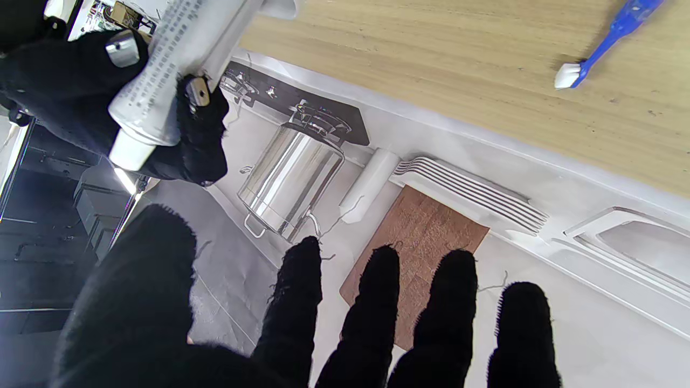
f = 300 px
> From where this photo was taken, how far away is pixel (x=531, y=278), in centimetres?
about 45.6cm
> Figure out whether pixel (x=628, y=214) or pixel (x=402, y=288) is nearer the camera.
pixel (x=628, y=214)
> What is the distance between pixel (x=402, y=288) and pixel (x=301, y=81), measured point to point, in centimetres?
about 54.7cm
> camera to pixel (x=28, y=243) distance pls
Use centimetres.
about 309.5cm
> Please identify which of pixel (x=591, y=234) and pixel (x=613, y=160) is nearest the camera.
pixel (x=613, y=160)
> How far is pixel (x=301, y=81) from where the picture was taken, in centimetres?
about 74.1cm
